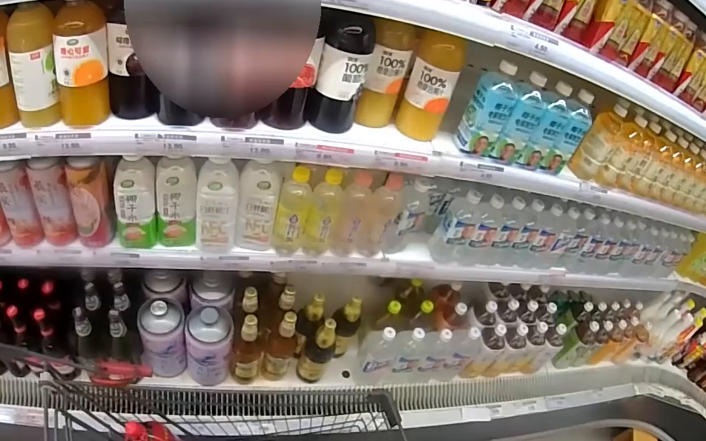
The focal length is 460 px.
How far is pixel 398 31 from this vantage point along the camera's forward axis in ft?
2.267

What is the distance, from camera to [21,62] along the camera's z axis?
1.706ft

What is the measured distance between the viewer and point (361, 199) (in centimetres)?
88.2

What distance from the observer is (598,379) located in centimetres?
139.8

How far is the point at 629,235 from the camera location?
1.101 m

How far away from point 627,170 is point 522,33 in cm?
46.5

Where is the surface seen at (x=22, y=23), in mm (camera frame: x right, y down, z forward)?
(-464, -318, 495)

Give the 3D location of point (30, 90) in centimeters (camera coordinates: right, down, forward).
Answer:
(-48.2, -22.4, 55.4)

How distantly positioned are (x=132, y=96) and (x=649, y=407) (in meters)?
2.056

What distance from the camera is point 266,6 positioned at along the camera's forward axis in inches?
22.49

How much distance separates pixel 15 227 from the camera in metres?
0.727

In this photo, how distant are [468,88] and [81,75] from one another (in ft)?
2.104

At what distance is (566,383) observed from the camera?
1.367 metres

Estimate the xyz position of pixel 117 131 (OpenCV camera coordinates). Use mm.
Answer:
(-358, -150, 633)

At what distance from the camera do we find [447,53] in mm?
708

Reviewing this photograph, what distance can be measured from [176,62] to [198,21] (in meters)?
0.078
